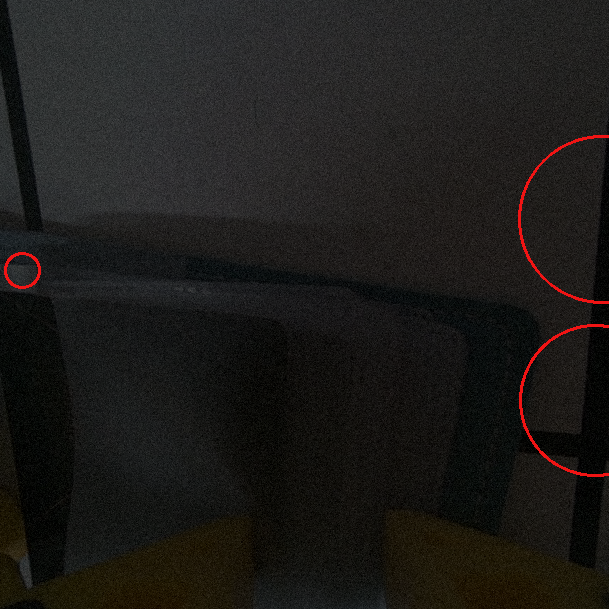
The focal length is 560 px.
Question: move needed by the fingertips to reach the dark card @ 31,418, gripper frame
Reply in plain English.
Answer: For the jaws to reach the dark card @ 31,418, they need to travel 5.3 cm left, 1.3 cm up and 1.7 cm forward.

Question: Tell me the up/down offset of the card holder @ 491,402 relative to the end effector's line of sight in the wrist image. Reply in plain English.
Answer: In the tool frame, the up-or-down offset from the tool line to the card holder @ 491,402 is 2.6 cm up.

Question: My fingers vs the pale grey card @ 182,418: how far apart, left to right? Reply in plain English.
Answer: Measured sideways from the fingers, the position of the pale grey card @ 182,418 is 2.3 cm left.

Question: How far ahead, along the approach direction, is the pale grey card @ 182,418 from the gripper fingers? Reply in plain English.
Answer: Depth-wise, along the approach, the pale grey card @ 182,418 lies in front of the fingers by 0.9 cm.

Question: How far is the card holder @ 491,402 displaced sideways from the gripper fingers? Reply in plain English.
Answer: Lining my fingers up with the card holder @ 491,402 takes a sideways move of 2.6 cm right.

